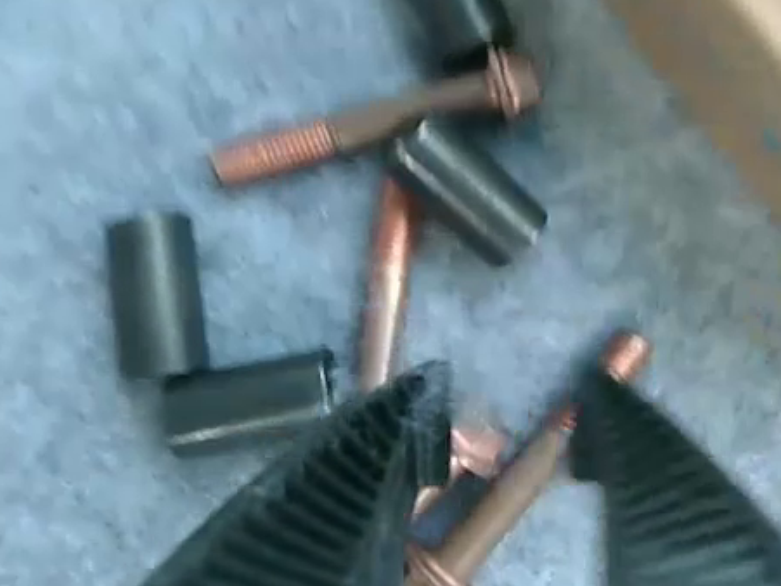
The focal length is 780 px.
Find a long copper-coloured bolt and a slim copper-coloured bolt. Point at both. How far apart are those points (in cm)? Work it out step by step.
Long copper-coloured bolt: pixel (504, 89), depth ≈ 16.7 cm
Slim copper-coloured bolt: pixel (395, 222), depth ≈ 17.0 cm
Difference in the image plane ≈ 3.7 cm
Depth difference = 17.0 - 16.7 = 0.3 cm
Total distance = √(difference in the image plane² + depth difference²) = √(3.7² + 0.3²) = 3.7 cm
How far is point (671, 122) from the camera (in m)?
0.182
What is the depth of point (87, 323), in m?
0.172
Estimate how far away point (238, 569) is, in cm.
8.3
